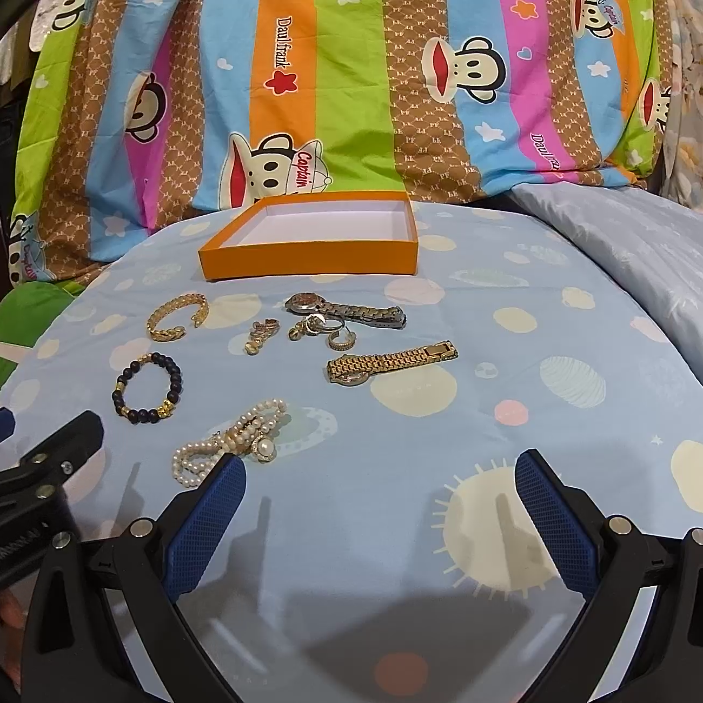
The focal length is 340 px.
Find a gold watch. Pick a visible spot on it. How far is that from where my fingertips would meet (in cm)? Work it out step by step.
Where the fingertips would meet: pixel (384, 456), depth ≈ 12.9 cm
Gold watch: pixel (350, 369), depth ≈ 19.5 cm
Forward = object depth − fingertip depth = 19.5 − 12.9 = 6.6 cm
Right of the fingertips ≈ -1.9 cm
Down from the fingertips ≈ -3.3 cm
Straight-line distance = √(forward² + right² + down²) = √(6.6² + (-1.9)² + (-3.3)²) = 7.6 cm
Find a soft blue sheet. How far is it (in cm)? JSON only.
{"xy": [380, 562], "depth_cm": 11.8}
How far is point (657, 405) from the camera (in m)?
0.17
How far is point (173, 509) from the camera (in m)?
0.07
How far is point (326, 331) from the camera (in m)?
0.23
